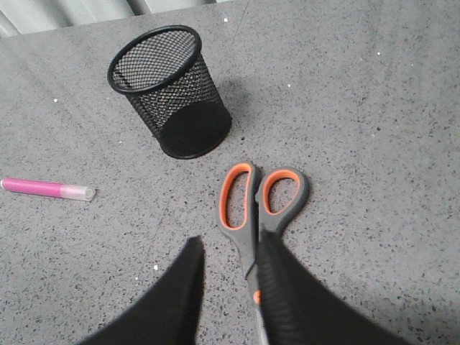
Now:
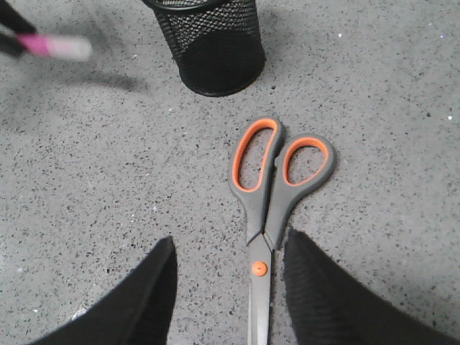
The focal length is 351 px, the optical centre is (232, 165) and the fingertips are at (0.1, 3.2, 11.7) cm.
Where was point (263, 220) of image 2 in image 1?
[256, 252]
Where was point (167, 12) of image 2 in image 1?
[136, 94]
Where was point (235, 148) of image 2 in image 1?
[219, 196]
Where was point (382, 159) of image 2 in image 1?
[348, 174]
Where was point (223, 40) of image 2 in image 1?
[192, 110]
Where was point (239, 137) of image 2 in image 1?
[221, 186]
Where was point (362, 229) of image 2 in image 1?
[346, 239]
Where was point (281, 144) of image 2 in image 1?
[258, 183]
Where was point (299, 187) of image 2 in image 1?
[281, 215]
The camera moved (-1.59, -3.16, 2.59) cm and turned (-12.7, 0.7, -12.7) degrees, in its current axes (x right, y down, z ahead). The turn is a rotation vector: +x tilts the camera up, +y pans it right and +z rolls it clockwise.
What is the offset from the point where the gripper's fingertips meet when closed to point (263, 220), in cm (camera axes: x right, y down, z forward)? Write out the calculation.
Same point in image 1: (256, 252)
Lens distortion: small
With the camera's turn undone = (256, 252) rotated by (12.7, -0.7, 12.7) degrees = (240, 176)
Shift in y = 176 - 220 = -44 px
Pixels from centre = 176 - 165 = 11 px
Depth = (focal length * move down - pixels from centre * move ahead) / shift = (351 * (-3.16) - 11 * 2.59) / (-44) = (-1109.16 - 28.49) / (-44) = -1137.65 / (-44) = 25.9 cm
Right of the camera = (x - centre x) * depth / focal length = (263 - 232) * 25.9 / 351 = 2.3 cm
Down from the camera = (y - centre y) * depth / focal length = (220 - 165) * 25.9 / 351 = 4.1 cm
Offset = (right, down, depth) - fingertips = (2.3, 4.1, 25.9) - (0.1, 3.2, 11.7) = (2.2, 0.9, 14.2) cm
Would the fingertips close on that exact spot? no
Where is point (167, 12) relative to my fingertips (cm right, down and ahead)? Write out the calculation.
Same point in image 1: (136, 94)
Lens distortion: small
With the camera's turn undone = (136, 94) rotated by (12.7, -0.7, 12.7) degrees = (152, -14)
Shift in y = -14 - 12 = -26 px
Pixels from centre = -14 - 165 = -179 px
Depth = (focal length * move down - pixels from centre * move ahead) / shift = (351 * (-3.16) - (-179) * 2.59) / (-26) = (-1109.16 - (-463.61)) / (-26) = -645.55 / (-26) = 24.8 cm
Right of the camera = (x - centre x) * depth / focal length = (167 - 232) * 24.8 / 351 = -4.6 cm
Down from the camera = (y - centre y) * depth / focal length = (12 - 165) * 24.8 / 351 = -10.8 cm
Offset = (right, down, depth) - fingertips = (-4.6, -10.8, 24.8) - (0.1, 3.2, 11.7) = (-4.7, -14.0, 13.1) cm
Would the fingertips close on that exact spot? no
